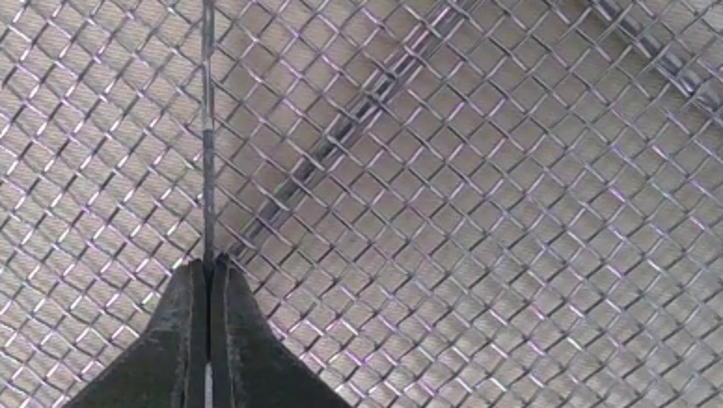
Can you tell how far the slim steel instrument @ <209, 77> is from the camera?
145 mm
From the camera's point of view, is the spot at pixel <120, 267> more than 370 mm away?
no
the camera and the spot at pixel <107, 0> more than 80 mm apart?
yes
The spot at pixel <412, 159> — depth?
155 mm
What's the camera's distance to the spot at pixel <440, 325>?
166 mm
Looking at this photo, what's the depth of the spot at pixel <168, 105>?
147 mm
